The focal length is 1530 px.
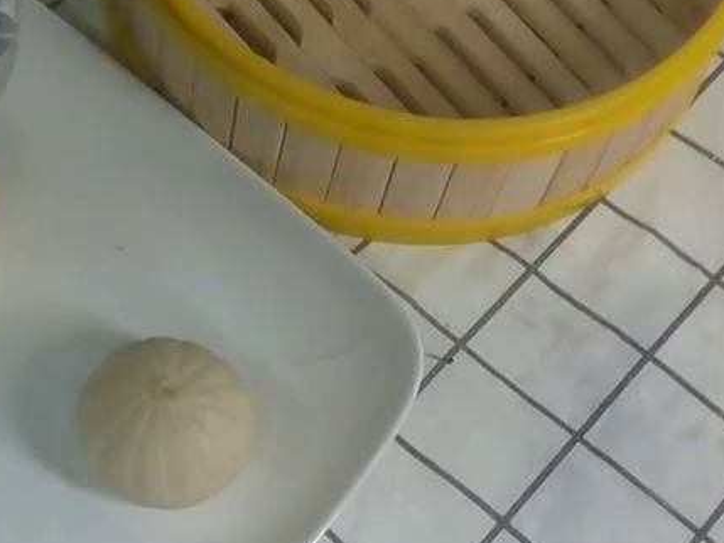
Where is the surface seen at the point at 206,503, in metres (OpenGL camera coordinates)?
(-0.047, -0.071, -0.466)

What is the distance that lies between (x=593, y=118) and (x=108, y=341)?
6.55 inches

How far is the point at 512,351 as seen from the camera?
1.682 ft

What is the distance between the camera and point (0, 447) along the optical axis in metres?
0.466

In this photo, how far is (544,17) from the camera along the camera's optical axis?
1.795 ft

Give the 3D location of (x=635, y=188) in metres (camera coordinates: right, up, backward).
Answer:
(0.094, 0.028, -0.552)

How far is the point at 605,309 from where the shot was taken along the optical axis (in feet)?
1.726

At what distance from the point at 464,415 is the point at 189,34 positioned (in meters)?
0.150

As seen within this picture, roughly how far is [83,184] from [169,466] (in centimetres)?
11.9

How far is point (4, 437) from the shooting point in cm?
46.7

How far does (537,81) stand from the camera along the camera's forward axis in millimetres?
537

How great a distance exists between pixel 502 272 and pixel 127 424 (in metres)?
0.152

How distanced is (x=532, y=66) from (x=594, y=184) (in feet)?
0.149

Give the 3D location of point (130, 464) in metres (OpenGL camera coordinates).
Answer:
(-0.067, -0.056, -0.441)

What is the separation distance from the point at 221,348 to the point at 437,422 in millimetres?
74

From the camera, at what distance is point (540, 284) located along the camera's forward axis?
52.7 centimetres

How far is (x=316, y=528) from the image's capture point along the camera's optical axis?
0.451 metres

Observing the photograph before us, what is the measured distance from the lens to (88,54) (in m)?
0.521
